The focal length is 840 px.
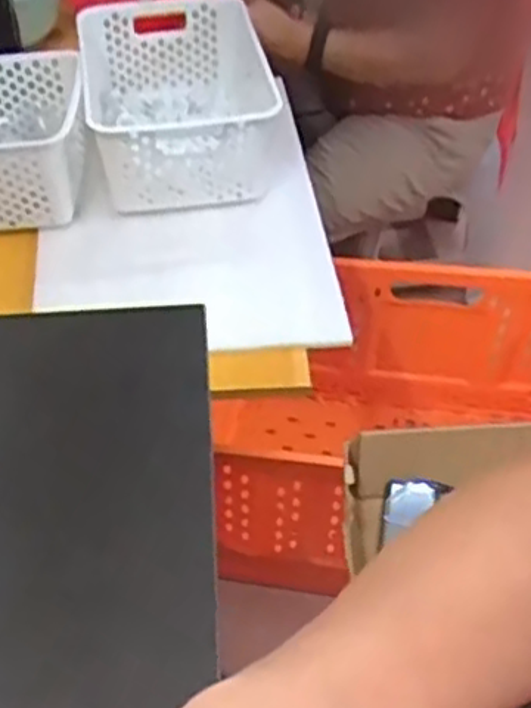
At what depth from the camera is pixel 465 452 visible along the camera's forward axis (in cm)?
85.1

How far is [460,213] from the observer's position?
1.752m

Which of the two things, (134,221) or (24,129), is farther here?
(24,129)

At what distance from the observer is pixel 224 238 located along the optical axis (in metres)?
0.910

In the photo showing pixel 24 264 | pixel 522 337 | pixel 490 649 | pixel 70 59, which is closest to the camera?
pixel 490 649

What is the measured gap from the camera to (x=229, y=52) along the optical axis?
1144mm

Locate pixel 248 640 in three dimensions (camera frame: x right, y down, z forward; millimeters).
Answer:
(-22, 414, 1171)

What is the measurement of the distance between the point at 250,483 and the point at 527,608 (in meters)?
0.793

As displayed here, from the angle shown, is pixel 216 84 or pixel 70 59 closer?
pixel 70 59

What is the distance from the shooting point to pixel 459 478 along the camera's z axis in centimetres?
86.4

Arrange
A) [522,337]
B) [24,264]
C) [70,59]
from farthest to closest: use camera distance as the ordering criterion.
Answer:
[522,337]
[70,59]
[24,264]

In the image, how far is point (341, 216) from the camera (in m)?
1.424

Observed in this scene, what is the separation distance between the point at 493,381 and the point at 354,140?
0.448 m

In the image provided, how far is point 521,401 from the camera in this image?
145.9cm

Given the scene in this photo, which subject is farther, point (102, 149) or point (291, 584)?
point (291, 584)

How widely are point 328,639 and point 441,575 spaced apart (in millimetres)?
49

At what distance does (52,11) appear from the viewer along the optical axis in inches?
52.45

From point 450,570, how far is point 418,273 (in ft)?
3.368

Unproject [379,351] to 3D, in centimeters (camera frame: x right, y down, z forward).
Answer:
(18.7, 0.0, 142.5)

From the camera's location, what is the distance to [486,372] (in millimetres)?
1429

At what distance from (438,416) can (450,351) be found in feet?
0.417

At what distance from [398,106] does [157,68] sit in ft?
1.273

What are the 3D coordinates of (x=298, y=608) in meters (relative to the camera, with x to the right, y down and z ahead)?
(0.050, 0.369, 1.190)
